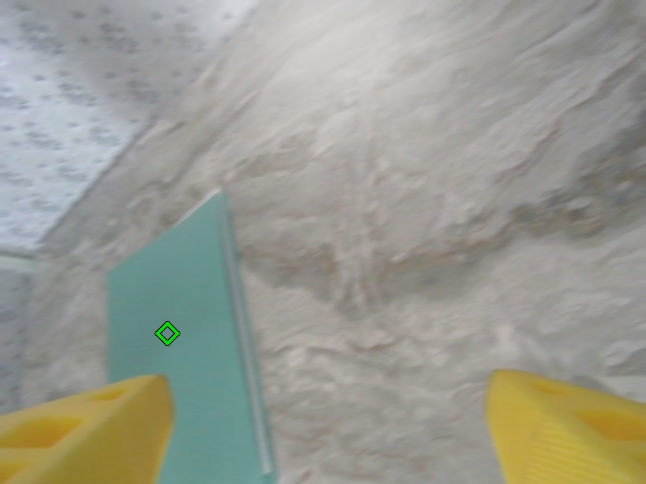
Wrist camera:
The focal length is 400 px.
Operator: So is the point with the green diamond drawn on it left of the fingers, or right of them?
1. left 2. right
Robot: 1
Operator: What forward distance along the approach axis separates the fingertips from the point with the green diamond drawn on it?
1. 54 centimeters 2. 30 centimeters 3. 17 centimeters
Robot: 2
